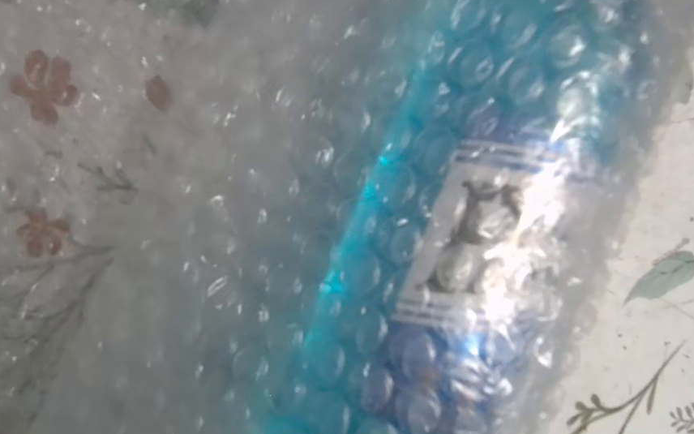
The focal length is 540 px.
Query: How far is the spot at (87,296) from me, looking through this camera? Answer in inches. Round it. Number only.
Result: 6
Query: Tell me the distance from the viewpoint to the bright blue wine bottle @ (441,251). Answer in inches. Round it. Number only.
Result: 5
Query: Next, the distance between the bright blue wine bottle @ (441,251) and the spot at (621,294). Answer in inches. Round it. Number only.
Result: 4
